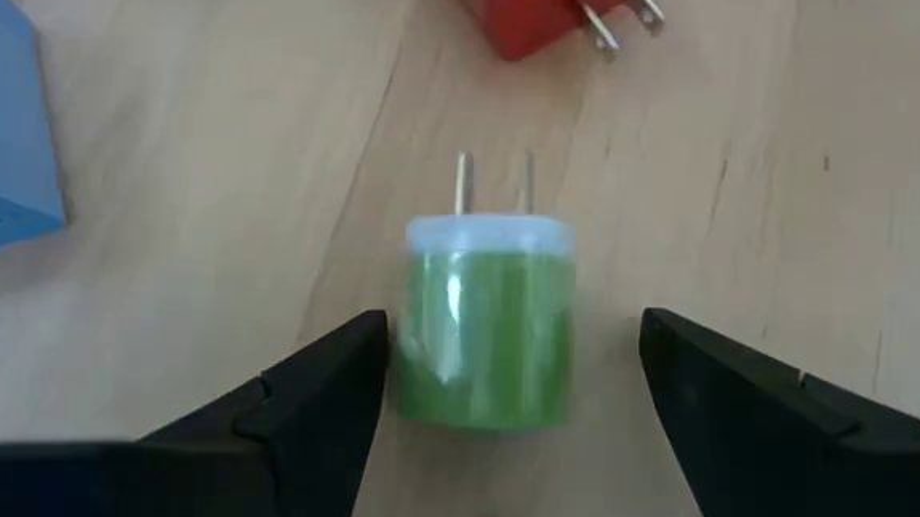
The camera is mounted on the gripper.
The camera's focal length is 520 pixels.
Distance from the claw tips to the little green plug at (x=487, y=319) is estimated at 0.02 meters.
